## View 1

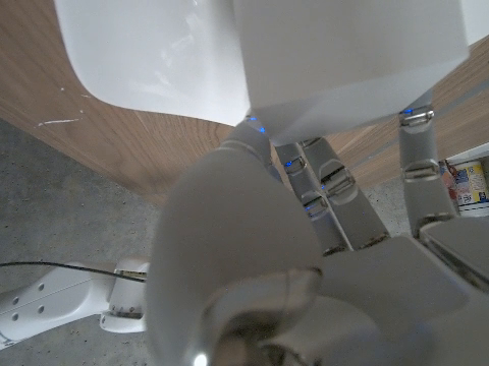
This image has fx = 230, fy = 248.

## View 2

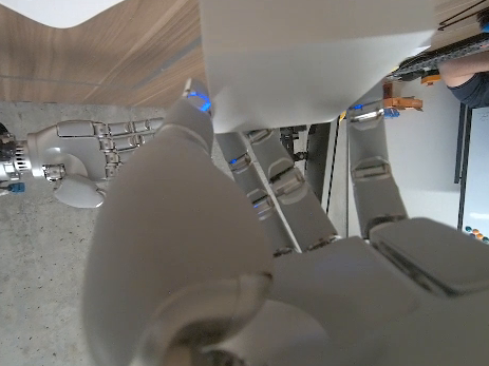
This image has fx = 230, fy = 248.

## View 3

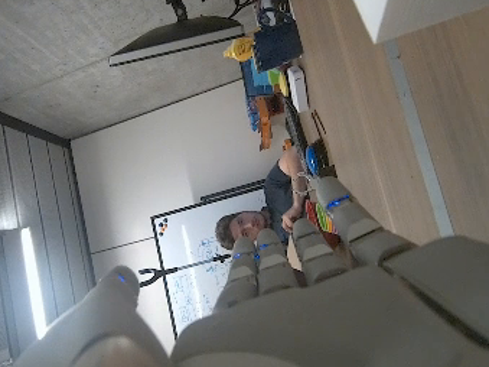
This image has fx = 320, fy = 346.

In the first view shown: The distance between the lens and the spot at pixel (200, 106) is 195 mm.
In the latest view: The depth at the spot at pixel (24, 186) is 1832 mm.
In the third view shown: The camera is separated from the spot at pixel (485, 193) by 205 mm.
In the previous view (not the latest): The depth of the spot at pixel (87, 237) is 715 mm.
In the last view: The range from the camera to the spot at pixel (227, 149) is 2354 mm.
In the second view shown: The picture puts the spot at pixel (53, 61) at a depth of 397 mm.
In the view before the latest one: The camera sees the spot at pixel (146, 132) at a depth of 362 mm.
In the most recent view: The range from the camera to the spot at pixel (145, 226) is 2322 mm.
